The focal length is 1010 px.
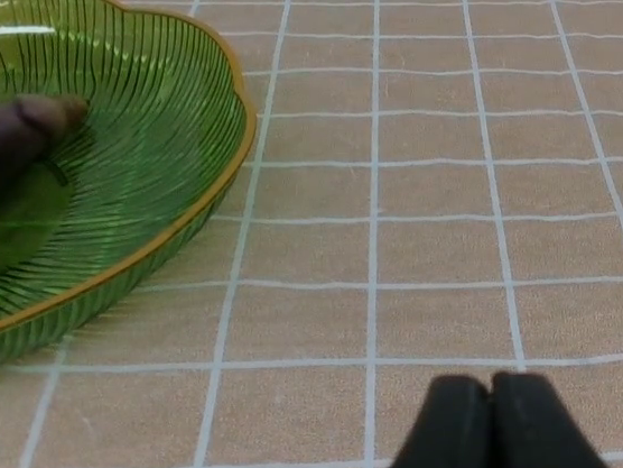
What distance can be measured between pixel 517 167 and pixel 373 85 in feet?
0.264

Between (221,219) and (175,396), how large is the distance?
0.077 meters

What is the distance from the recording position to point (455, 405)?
4.12 inches

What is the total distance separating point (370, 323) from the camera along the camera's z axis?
30.6cm

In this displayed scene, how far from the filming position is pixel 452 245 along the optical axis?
33.2 cm

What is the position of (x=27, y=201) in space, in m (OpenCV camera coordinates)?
(-0.094, -0.011, 0.360)

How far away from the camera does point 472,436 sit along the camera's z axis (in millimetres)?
97

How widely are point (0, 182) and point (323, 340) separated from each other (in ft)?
0.381

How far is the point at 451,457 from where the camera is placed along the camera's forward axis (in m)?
0.094

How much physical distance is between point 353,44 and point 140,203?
5.62 inches

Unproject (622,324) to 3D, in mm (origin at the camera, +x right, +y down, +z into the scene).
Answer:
(93, 28, 298)

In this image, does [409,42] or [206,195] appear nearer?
[206,195]

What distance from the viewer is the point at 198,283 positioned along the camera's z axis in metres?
0.325

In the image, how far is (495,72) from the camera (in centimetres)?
42.2

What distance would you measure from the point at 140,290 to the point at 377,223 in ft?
0.259

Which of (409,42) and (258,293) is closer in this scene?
(258,293)

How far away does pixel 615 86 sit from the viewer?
0.407 metres

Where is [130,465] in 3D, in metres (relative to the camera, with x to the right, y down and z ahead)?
(-0.045, 0.059, 0.274)

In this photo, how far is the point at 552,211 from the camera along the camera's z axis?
1.126 ft

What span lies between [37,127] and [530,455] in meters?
0.296

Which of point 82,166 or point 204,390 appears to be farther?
point 82,166
